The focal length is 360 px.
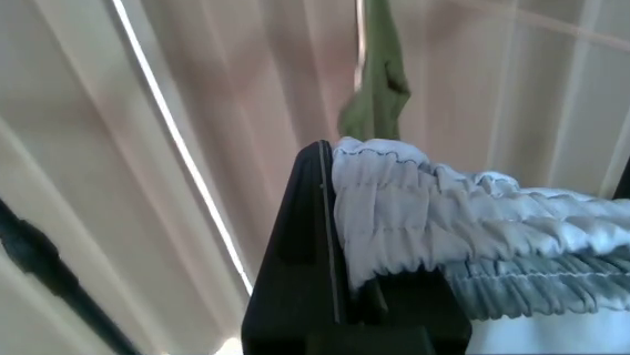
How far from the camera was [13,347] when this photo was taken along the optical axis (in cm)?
78.4

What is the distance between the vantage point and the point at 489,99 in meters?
0.64

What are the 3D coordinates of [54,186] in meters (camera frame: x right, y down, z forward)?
(-0.422, 0.015, 0.570)

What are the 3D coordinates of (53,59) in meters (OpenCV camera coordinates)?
(-0.347, -0.157, 0.463)

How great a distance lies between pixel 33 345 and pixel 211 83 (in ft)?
2.49

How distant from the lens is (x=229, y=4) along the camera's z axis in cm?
46.2

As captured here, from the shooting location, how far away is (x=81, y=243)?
0.64 meters

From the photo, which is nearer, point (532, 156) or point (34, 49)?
point (34, 49)

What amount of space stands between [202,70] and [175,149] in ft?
0.46

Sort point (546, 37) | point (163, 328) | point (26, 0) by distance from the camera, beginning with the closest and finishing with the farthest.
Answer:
point (26, 0), point (546, 37), point (163, 328)

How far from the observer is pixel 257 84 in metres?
0.54

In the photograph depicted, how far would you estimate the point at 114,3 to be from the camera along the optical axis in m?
0.44

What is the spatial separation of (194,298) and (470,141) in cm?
66.3

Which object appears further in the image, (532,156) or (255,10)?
(532,156)

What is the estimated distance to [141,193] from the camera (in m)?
0.61

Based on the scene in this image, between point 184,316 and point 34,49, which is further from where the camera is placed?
point 184,316

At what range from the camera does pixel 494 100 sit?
25.27 inches

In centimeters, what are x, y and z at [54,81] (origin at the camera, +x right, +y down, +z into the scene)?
(-35.7, -13.2, 47.9)

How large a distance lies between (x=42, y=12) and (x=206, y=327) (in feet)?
2.37

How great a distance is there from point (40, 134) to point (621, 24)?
3.069 ft

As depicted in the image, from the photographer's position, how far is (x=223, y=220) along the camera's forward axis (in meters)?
0.68

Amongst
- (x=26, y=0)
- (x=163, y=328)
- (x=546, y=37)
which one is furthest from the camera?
(x=163, y=328)

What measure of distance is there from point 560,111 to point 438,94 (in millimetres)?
268
